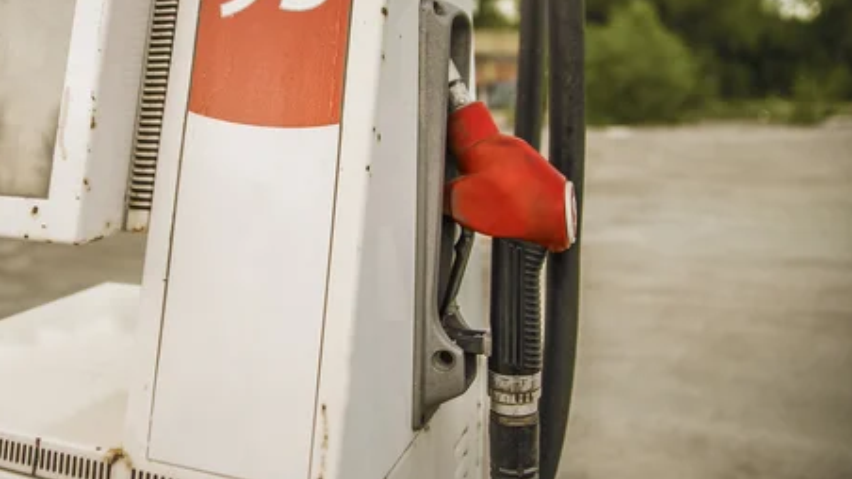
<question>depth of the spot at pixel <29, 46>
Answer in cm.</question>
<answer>119 centimeters, roughly.</answer>
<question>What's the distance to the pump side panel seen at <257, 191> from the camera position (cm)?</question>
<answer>Somewhere near 107 centimeters.</answer>
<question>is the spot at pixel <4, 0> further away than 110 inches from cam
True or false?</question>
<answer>False</answer>
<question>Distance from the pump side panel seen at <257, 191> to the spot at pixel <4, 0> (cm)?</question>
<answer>Around 40 centimeters, point to point.</answer>
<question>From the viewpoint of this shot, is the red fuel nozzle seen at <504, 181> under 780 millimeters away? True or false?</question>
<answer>False</answer>
